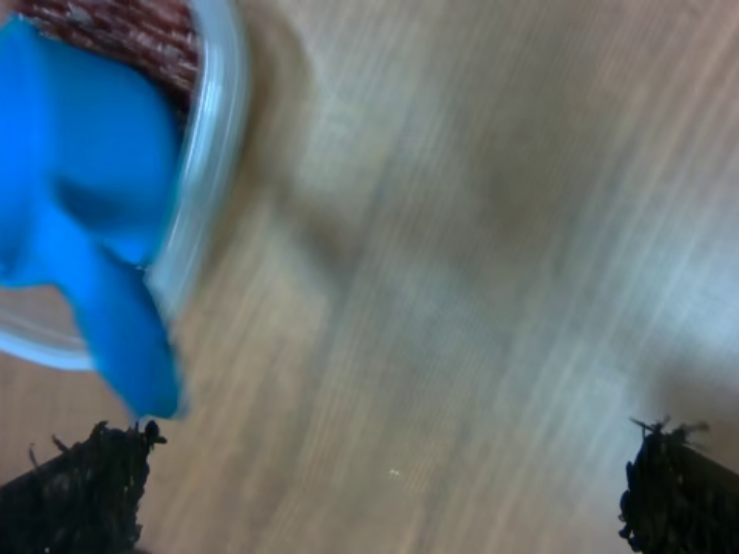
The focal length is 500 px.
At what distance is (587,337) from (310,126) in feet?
0.571

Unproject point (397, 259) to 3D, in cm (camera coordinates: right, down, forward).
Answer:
(1.5, -0.9, 25.0)

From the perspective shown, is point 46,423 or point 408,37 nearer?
point 408,37

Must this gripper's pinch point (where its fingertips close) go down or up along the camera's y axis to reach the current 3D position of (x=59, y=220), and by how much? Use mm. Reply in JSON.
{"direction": "up", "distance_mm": 49}

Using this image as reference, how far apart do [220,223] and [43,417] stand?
15.8 centimetres

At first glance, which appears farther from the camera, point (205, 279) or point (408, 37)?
point (205, 279)

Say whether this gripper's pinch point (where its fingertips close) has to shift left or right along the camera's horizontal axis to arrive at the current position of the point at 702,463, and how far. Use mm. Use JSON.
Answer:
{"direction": "right", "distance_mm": 48}

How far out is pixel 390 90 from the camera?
0.232 meters

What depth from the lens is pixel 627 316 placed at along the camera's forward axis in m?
0.246

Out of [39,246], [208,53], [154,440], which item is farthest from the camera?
[154,440]

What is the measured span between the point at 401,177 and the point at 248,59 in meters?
0.089

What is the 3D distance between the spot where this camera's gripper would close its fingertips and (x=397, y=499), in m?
0.210

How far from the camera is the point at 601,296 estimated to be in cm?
24.5

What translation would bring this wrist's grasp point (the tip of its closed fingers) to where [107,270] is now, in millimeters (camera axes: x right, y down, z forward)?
(-66, -36, 25)

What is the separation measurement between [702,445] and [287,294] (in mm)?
236

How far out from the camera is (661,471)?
0.277 ft

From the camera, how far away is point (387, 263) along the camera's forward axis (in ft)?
0.825

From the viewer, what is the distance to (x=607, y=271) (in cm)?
24.2

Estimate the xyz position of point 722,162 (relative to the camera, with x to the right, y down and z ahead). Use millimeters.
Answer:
(166, -54, 224)

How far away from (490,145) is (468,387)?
4.90 inches

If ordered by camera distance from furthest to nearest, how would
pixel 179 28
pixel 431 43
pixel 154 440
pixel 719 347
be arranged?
pixel 154 440 > pixel 719 347 > pixel 431 43 > pixel 179 28

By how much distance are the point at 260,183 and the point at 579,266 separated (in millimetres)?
163

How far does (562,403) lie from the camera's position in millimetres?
261

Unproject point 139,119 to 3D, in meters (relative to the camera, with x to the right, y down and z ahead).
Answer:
(-0.078, -0.054, 0.173)

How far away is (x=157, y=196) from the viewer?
176 millimetres

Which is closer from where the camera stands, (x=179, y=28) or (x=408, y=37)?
(x=179, y=28)

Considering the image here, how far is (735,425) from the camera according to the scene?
0.834ft
